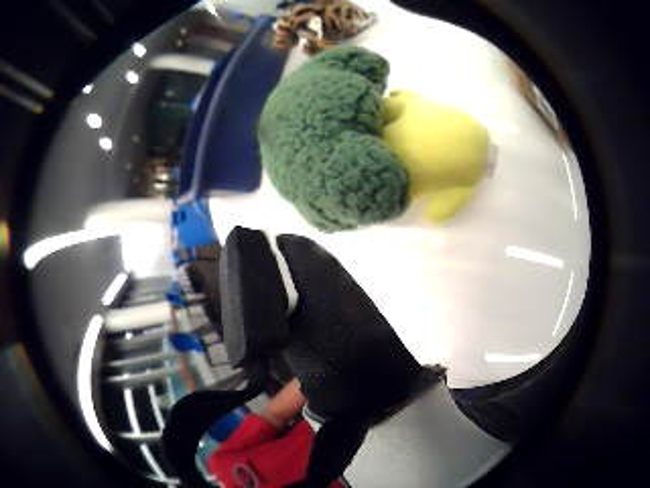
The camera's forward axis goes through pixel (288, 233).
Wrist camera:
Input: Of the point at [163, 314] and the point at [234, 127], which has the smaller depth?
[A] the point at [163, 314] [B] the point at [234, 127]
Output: B
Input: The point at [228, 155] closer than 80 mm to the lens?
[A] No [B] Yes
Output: A
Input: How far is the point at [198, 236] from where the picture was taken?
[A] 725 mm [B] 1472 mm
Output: A
